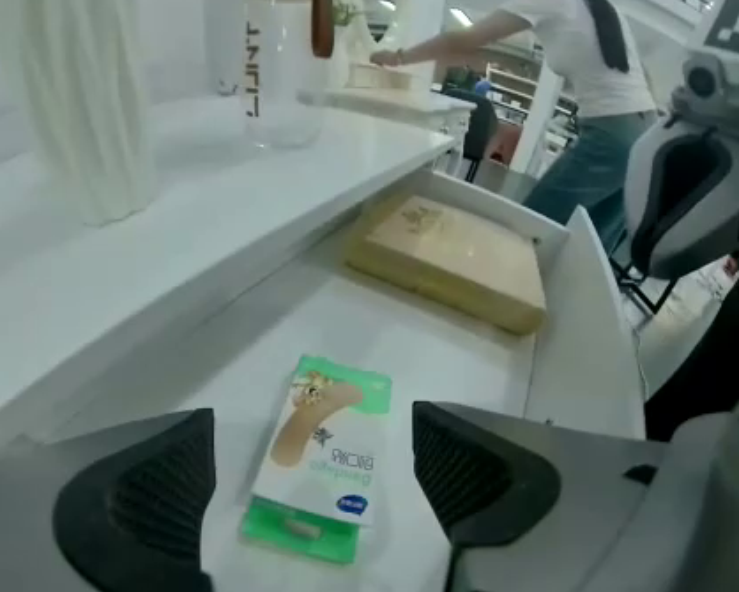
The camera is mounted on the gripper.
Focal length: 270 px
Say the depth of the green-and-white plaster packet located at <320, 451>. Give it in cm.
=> 15.0
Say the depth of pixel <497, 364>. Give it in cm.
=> 26.0
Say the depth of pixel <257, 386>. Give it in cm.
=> 18.8
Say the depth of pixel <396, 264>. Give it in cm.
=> 27.9
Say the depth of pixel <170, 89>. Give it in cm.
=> 40.0
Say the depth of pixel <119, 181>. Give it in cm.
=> 8.7
